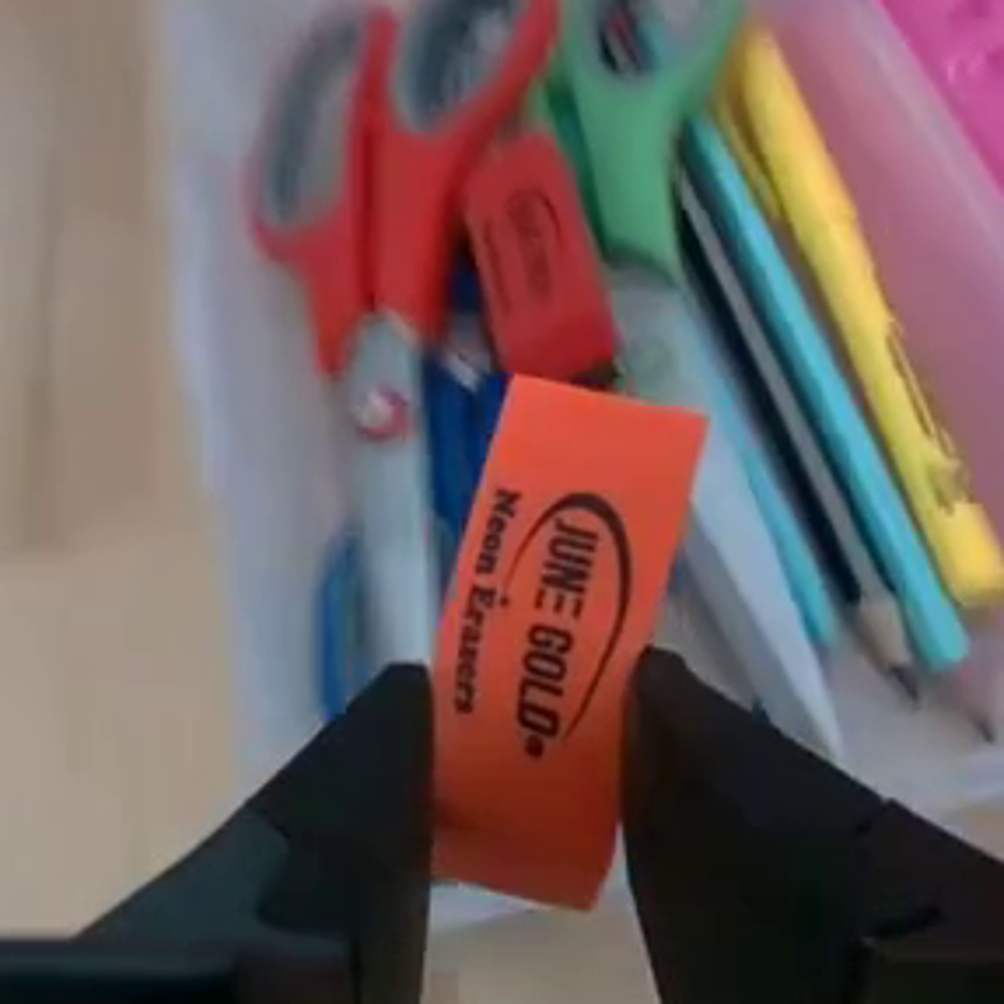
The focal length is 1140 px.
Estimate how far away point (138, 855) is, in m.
0.19
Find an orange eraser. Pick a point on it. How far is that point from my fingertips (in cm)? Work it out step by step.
Where the fingertips would meet: pixel (516, 704), depth: about 10.9 cm
Orange eraser: pixel (561, 631), depth: about 9.9 cm
Forward = object depth - fingertip depth = 9.9 - 10.9 = -1.0 cm
Right of the fingertips: about 0.3 cm
Down from the fingertips: about -0.8 cm
Distance = sqrt(forward^2 + right^2 + down^2) = sqrt((-1.0)^2 + 0.3^2 + (-0.8)^2) = 1.3 cm
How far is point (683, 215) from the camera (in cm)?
21.6
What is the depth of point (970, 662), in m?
0.17
